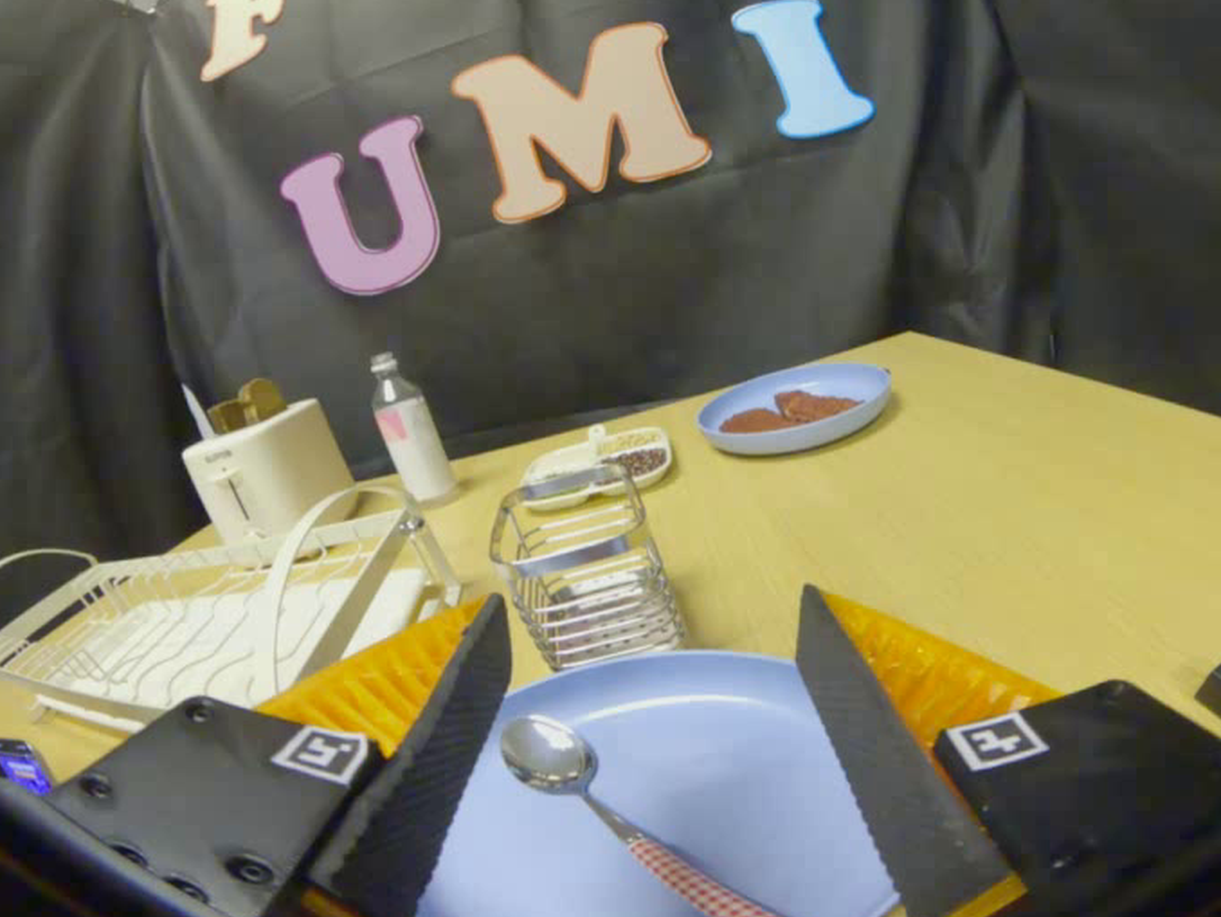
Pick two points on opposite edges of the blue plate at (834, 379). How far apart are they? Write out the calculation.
Actual size ≈ 20.5 cm
Edges: (703, 432), (888, 386)
Size in pixels = √((888 - 703)² + (432 - 386)²) = 191 px
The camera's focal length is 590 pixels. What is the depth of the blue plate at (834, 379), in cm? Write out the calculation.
Distance from the camera = focal length × actual size / size in pixels = 590 × 20.5 / 191 = 63.3 cm
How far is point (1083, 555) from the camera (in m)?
0.247
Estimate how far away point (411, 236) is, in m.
0.929
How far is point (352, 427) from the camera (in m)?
0.985
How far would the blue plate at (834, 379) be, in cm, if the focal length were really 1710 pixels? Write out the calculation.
Distance from the camera = focal length × actual size / size in pixels = 1710 × 20.5 / 191 = 183.5 cm
